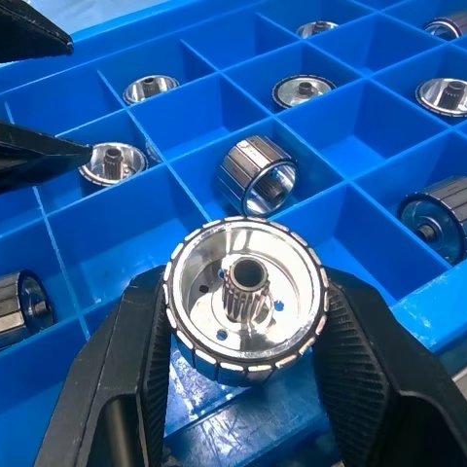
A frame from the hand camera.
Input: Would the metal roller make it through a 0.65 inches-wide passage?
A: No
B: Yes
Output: A: No
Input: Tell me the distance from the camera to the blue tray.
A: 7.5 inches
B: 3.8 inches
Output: B: 3.8 inches
